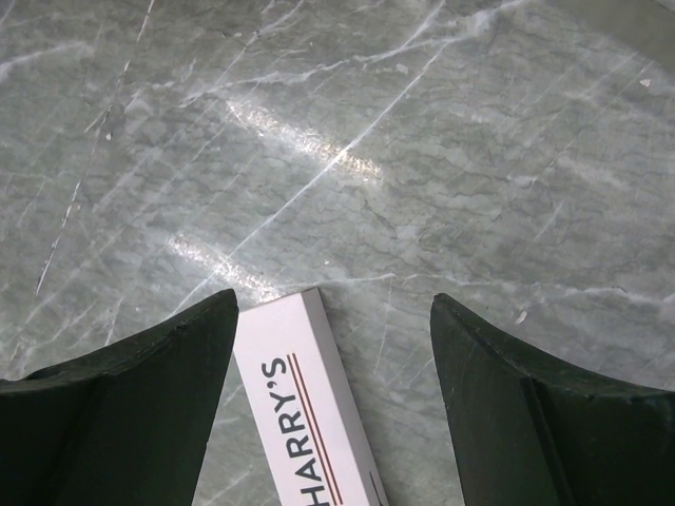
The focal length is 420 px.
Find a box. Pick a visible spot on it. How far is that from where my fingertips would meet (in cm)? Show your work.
Where the fingertips would meet: pixel (330, 302), depth ~ 14.9 cm
Box: pixel (310, 427), depth ~ 25.2 cm
Ahead = object depth - fingertip depth = 25.2 - 14.9 = 10.3 cm
Right of the fingertips ~ -1.6 cm
Down from the fingertips ~ 9.0 cm
Distance = sqrt(ahead**2 + right**2 + down**2) = sqrt(10.3**2 + (-1.6)**2 + 9.0**2) = 13.8 cm
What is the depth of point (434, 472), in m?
0.270
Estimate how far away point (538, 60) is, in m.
0.250
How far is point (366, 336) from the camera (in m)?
0.278
